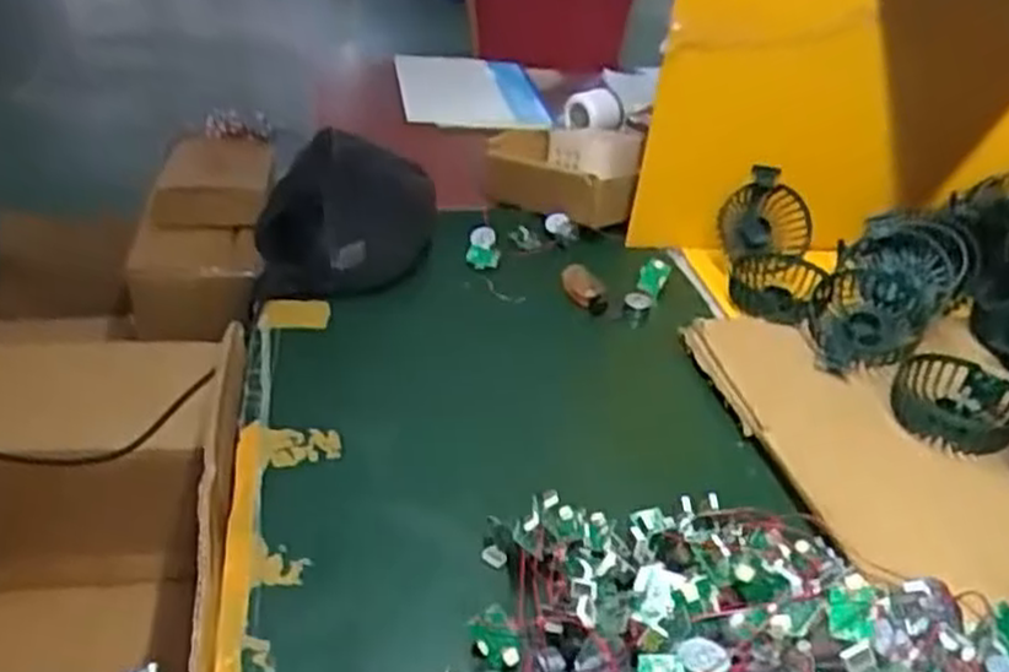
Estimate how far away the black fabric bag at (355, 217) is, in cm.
85.1
